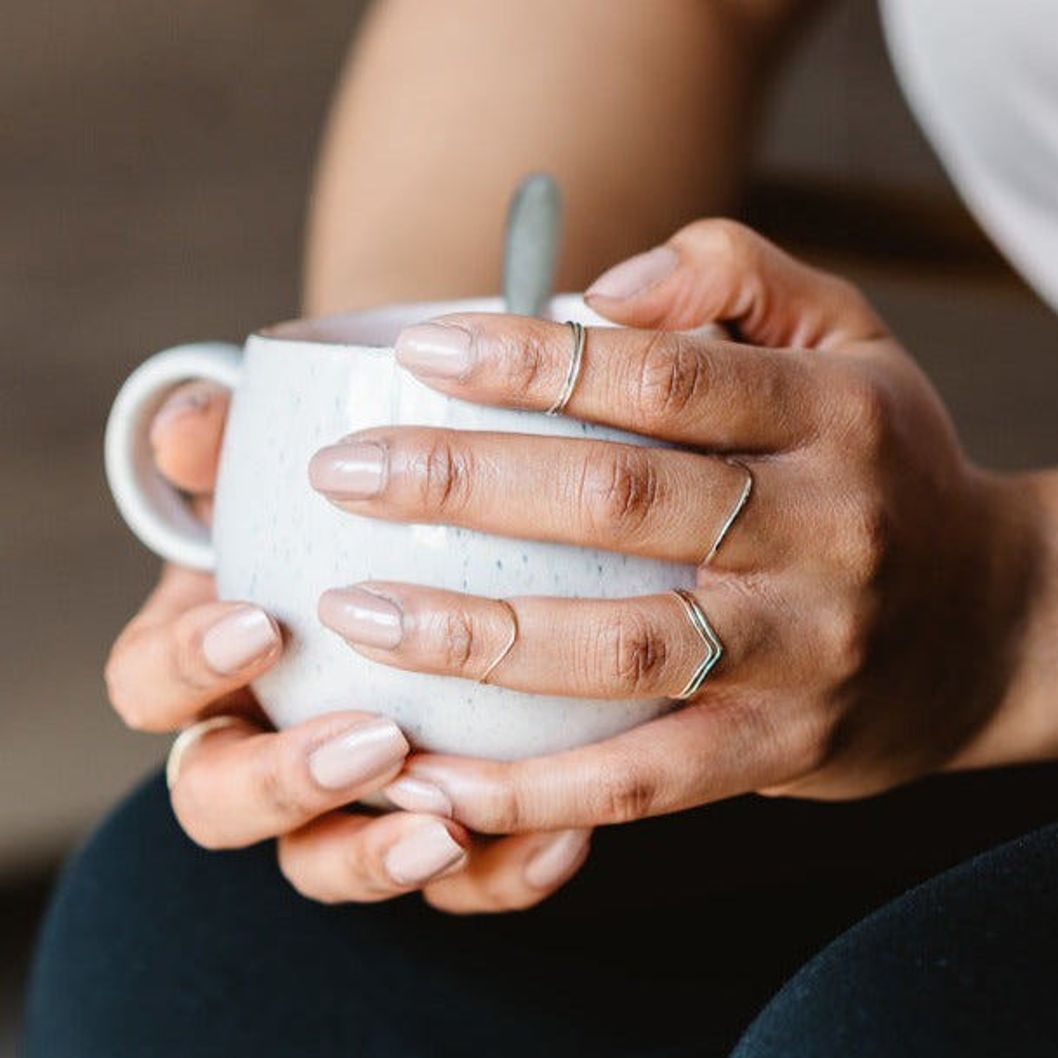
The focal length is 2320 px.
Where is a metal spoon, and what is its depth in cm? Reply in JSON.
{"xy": [532, 244], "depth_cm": 48.4}
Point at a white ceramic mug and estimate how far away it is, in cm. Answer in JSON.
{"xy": [341, 546], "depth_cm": 41.2}
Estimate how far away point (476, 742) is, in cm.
42.3
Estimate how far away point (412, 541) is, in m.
0.41
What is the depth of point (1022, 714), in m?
0.50
